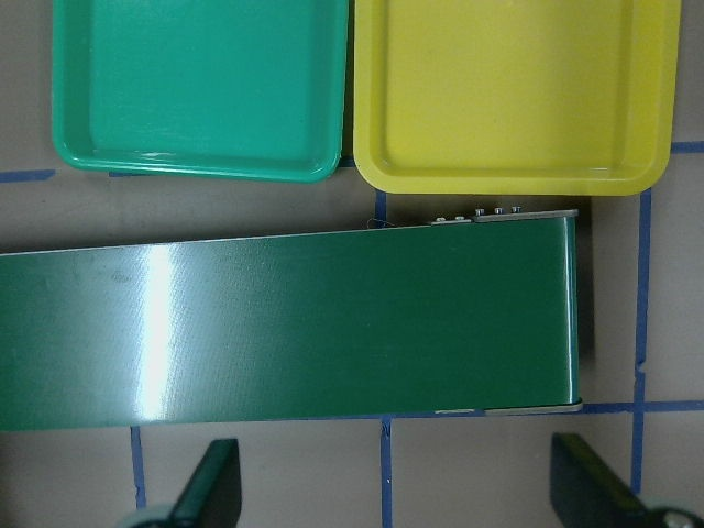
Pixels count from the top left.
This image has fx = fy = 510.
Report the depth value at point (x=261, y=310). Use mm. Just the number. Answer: 410
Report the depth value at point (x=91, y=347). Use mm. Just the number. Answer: 418
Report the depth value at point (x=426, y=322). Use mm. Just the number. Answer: 405
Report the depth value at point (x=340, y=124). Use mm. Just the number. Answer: 439
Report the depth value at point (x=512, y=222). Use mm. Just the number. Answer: 395
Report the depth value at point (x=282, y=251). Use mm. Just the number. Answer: 404
